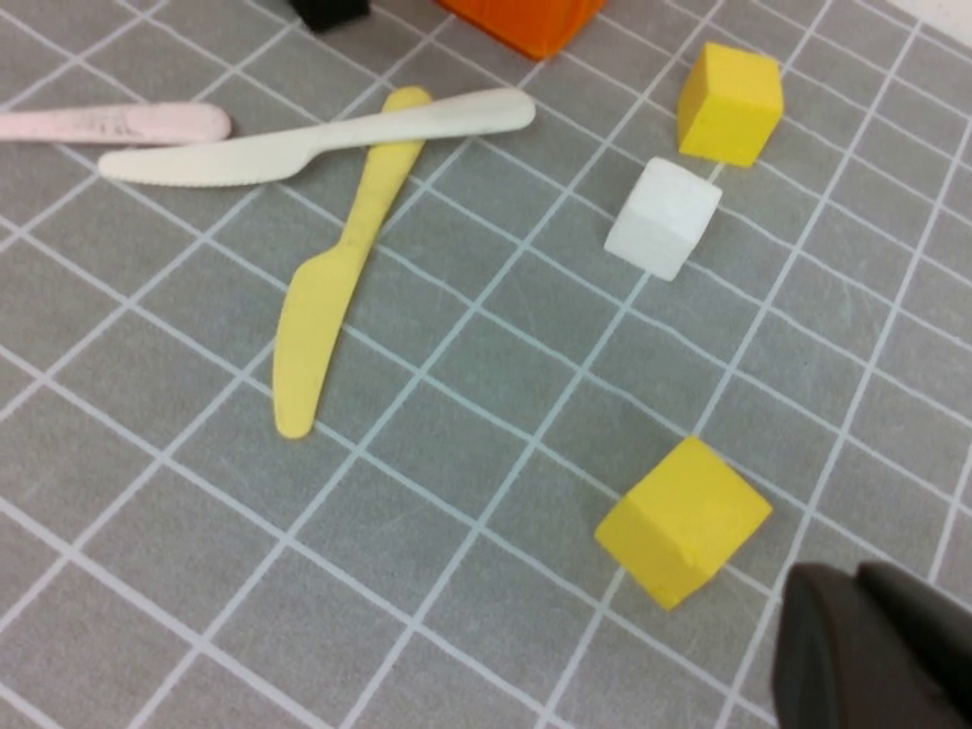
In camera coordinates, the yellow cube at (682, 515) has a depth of 11 in.
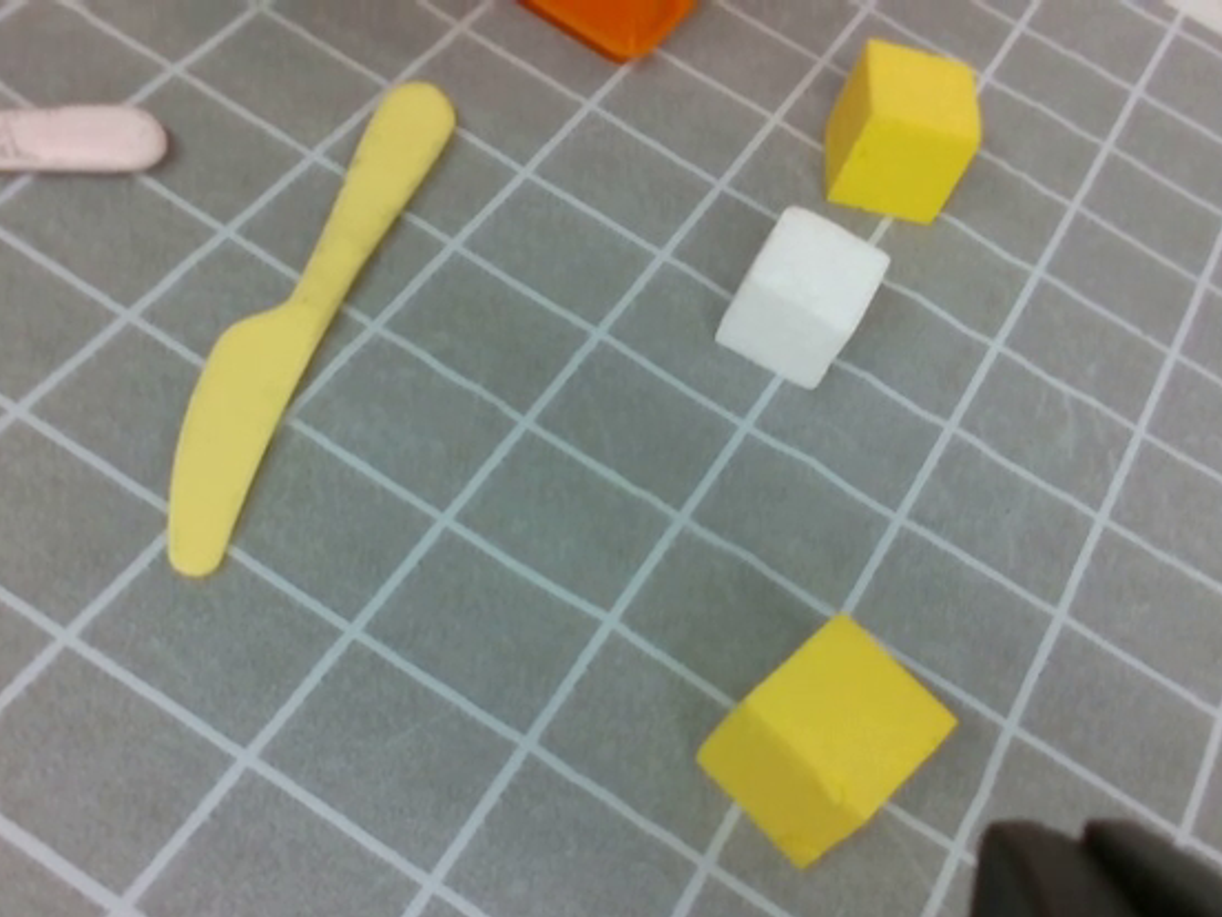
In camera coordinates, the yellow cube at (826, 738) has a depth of 11 in.
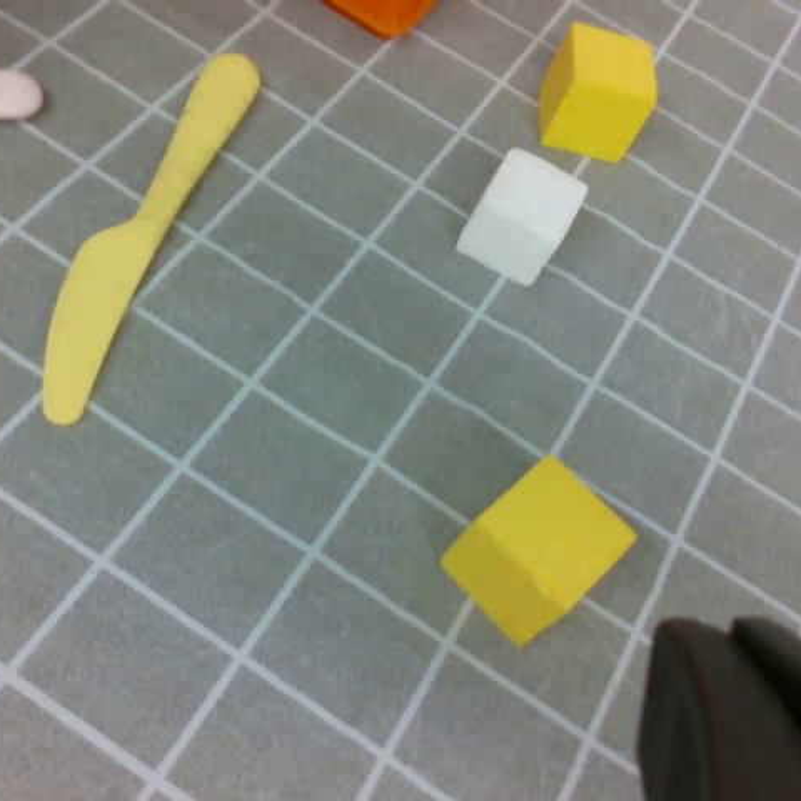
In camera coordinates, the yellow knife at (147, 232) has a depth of 14 in.
